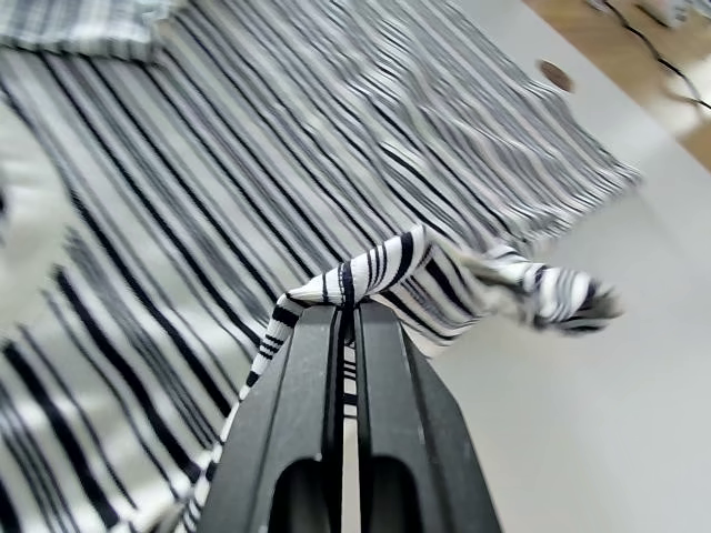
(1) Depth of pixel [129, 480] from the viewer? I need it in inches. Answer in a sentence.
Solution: Pixel [129, 480] has a depth from the camera of 3.8 inches.
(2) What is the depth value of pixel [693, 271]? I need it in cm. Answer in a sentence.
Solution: Pixel [693, 271] appears at a camera distance of 25.4 centimetres.
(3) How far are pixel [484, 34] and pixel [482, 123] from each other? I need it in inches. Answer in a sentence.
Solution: A straight line from pixel [484, 34] to pixel [482, 123] would be 5.9 inches long.
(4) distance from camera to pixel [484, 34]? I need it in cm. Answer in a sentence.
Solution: The z-distance from the camera to pixel [484, 34] is 33.1 centimetres.
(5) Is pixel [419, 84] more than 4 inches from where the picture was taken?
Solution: Yes
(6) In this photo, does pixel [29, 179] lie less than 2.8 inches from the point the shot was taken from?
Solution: No
